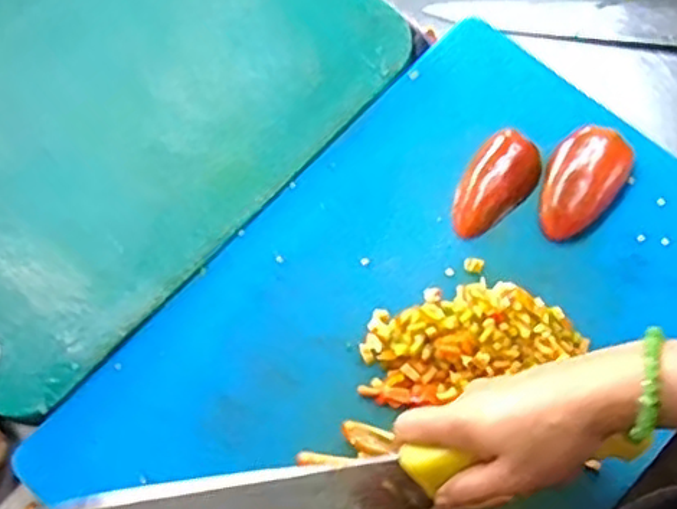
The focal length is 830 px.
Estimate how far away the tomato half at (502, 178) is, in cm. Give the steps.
Opposite edges: (530, 140), (454, 232)
Real size ≈ 8.2 cm
Size in the image = √((530 - 454)² + (232 - 140)²) = 119 px
Depth = focal length × real size / size in the image = 830 × 8.2 / 119 = 57.2 cm
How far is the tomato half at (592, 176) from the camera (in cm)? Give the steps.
Opposite edges: (619, 133), (542, 233)
Real size ≈ 8.5 cm
Size in the image = √((619 - 542)² + (233 - 133)²) = 126 px
Depth = focal length × real size / size in the image = 830 × 8.5 / 126 = 56.0 cm
